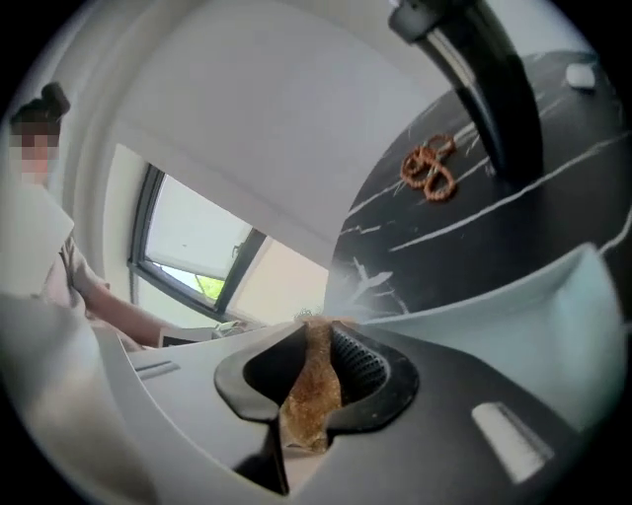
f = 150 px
**Question:** Is the point at (180, 211) more remote from the camera than the point at (289, 143)? Reply YES or NO.
**Answer:** YES.

**Question:** I'm trying to figure out if the point at (399, 265) or the point at (250, 244) is closer to the camera. Which?
**Answer:** point at (399, 265)

**Question:** From the camera's point of view, is the point at (366, 230) or the point at (259, 264) farther away?
**Answer:** point at (259, 264)

**Question:** Check whether the distance from the camera to the point at (276, 287) is below 2.6 m. Reply YES or NO.
**Answer:** YES.

